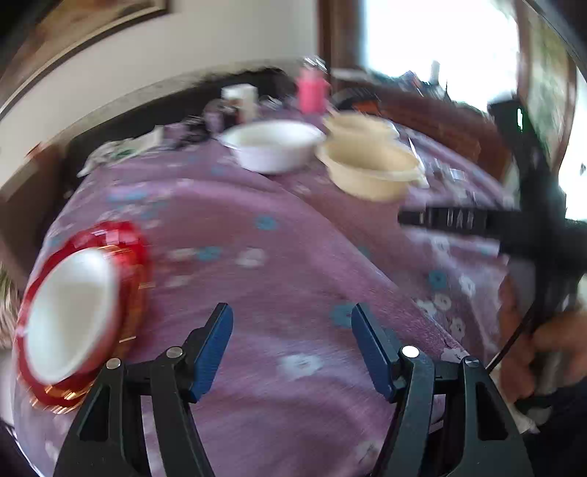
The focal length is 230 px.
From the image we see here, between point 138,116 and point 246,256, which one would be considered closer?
point 246,256

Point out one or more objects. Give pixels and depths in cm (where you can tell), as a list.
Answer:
- white plate (69, 312)
- white bowl (273, 146)
- purple flowered tablecloth (294, 264): 20.1 cm

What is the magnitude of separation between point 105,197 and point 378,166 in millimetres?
503

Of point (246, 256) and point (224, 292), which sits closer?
point (224, 292)

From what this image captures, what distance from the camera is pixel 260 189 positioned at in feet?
0.917

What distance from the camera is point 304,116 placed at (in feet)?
1.852

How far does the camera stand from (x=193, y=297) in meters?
0.177

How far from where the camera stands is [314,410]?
0.107 m

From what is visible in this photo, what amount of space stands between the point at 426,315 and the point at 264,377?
11.8 centimetres

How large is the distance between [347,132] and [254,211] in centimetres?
22.3

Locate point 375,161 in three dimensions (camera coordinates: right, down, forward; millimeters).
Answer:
(133, -136, 323)

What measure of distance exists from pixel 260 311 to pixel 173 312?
0.075 m

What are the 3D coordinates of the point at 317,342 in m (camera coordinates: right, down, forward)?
(0.017, 0.067, 0.148)

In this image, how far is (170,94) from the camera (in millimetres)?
1164

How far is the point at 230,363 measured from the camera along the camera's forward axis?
5.28 inches

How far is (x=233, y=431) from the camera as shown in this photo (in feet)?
0.322

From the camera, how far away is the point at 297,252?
210 mm

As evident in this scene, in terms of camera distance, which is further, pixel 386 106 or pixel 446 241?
pixel 386 106
